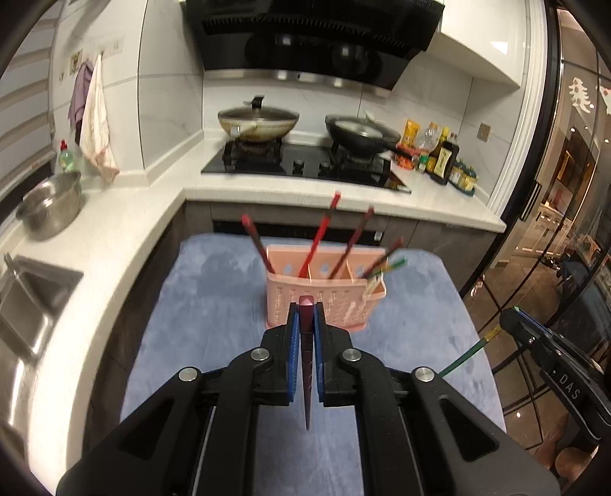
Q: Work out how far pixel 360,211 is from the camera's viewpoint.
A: Maybe 28.5 in.
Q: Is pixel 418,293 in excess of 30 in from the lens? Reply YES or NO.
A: NO
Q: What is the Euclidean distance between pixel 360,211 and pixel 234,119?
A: ~21.0 in
